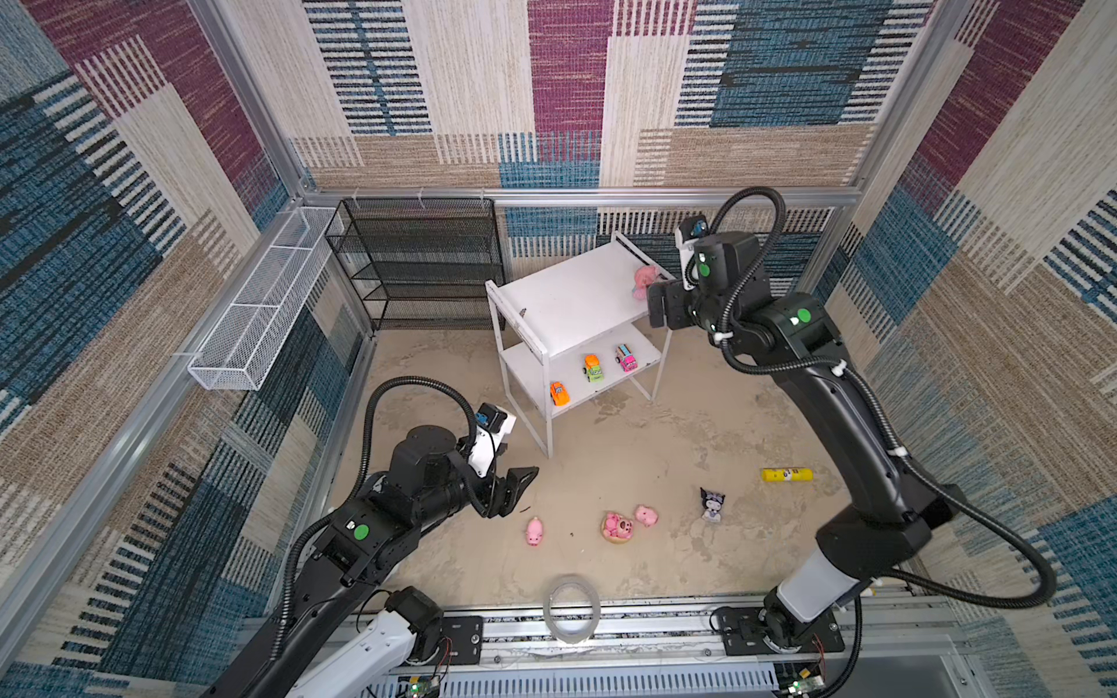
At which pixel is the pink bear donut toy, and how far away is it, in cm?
(616, 529), 83.7 cm
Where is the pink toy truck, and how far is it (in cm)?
(626, 361), 89.9 cm
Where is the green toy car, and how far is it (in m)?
(591, 368), 0.884 m
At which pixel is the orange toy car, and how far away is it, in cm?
(560, 395), 84.5 cm
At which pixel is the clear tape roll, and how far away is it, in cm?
(565, 637), 72.5 cm
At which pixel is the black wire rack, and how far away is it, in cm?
(413, 262), 112.0 cm
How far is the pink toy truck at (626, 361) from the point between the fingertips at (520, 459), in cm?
32.6
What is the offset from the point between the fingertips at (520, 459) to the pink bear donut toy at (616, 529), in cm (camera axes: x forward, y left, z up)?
14.9, -16.9, -16.5
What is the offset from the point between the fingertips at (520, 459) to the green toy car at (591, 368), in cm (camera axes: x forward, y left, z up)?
19.6, -12.4, 13.9
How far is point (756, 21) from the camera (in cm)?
73.4
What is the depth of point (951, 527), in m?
0.764
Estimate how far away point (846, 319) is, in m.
1.035
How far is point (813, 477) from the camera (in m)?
0.930
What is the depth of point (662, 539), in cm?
85.7
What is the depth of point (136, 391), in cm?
58.9
